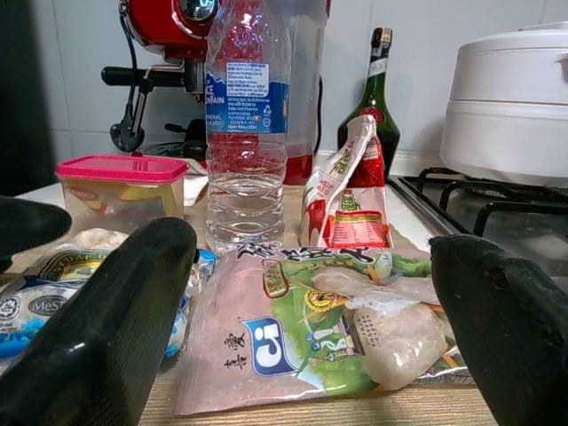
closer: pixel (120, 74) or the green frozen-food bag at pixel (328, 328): green frozen-food bag at pixel (328, 328)
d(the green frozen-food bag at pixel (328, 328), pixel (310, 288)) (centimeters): 2.9
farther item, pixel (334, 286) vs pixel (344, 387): pixel (334, 286)
